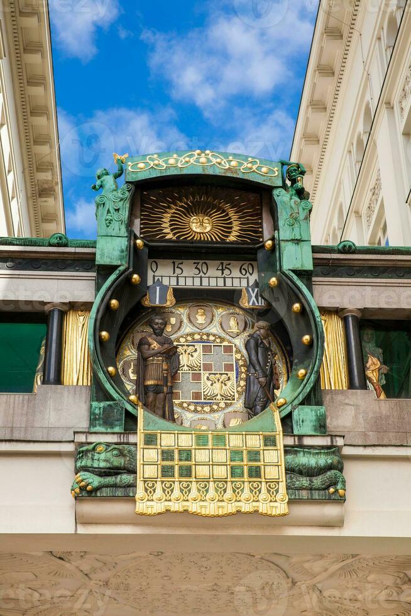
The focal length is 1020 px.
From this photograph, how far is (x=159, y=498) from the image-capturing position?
1259cm

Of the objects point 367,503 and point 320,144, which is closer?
point 367,503

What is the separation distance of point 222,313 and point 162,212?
1.80 metres

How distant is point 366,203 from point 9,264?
465 inches

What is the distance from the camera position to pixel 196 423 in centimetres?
1391

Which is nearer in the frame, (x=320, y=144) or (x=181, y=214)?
(x=181, y=214)

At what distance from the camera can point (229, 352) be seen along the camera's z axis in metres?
14.5

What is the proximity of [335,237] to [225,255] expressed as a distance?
13.4 metres

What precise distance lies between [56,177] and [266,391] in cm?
1613

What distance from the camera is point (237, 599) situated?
47.8 feet

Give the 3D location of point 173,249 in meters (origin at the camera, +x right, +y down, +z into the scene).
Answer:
(-0.47, -0.85, 14.95)

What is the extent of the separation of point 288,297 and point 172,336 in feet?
5.70

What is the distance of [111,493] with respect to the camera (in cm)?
1259

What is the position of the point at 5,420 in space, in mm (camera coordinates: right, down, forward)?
(-2604, 1472, 13320)

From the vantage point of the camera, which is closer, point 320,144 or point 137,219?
point 137,219

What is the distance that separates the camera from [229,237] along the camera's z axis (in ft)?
49.7

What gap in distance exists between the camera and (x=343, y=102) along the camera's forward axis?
85.7ft

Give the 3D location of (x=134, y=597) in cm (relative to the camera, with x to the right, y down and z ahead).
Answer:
(-102, 412, 1455)

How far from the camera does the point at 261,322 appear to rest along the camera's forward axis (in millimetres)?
14547

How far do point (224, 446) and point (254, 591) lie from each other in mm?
2725

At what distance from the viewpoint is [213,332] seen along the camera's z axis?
1464 centimetres
